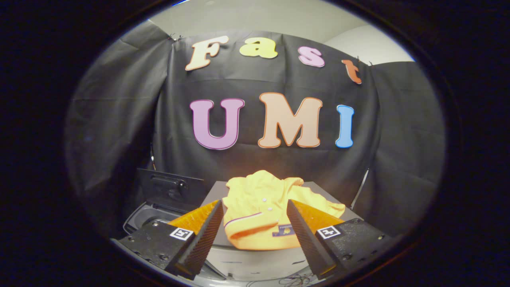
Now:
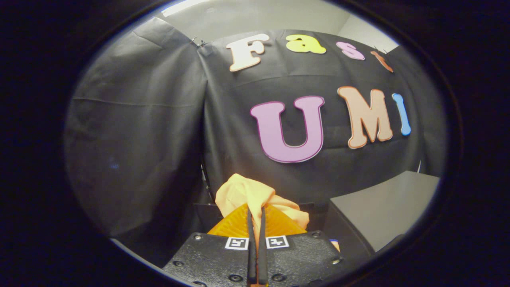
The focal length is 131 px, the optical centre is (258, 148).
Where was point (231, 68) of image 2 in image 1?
[186, 67]
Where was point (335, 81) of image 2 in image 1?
[265, 87]
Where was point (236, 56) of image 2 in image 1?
[194, 56]
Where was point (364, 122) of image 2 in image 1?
[281, 127]
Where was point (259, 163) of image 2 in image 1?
[191, 146]
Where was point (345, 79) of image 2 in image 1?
[278, 85]
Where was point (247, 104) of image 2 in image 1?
[189, 98]
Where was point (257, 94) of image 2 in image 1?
[197, 92]
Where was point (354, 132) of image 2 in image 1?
[266, 134]
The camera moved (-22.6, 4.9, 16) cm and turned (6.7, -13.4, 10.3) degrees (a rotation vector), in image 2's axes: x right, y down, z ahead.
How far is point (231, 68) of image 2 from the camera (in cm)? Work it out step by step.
In image 1: (186, 67)
Lens distortion: too large to triangulate
Estimated depth ≈ 52.6 cm
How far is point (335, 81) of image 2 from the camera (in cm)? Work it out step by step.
In image 1: (265, 87)
Lens distortion: too large to triangulate
Estimated depth ≈ 44.5 cm
